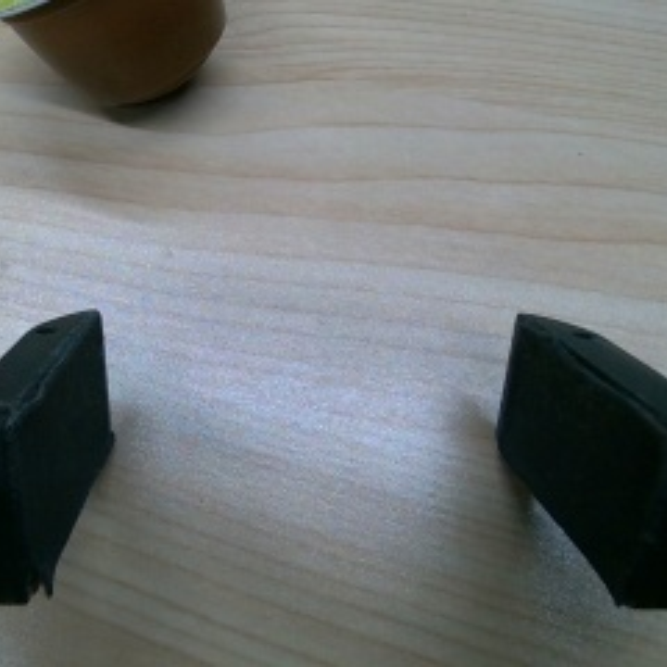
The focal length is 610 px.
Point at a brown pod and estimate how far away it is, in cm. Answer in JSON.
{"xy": [126, 48], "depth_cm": 12.2}
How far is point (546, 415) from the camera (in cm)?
7.9
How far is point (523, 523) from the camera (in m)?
0.097
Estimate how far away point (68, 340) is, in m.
0.077
